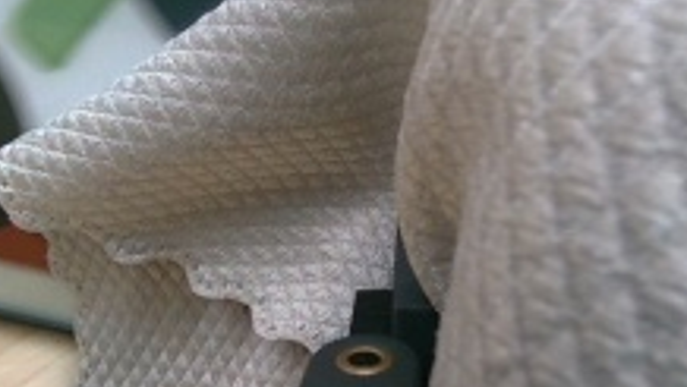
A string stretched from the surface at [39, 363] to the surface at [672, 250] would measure 11.4 cm.
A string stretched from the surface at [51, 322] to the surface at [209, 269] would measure 3.4 cm.
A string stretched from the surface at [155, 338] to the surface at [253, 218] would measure 2.9 cm.
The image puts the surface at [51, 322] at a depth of 12.7 cm.
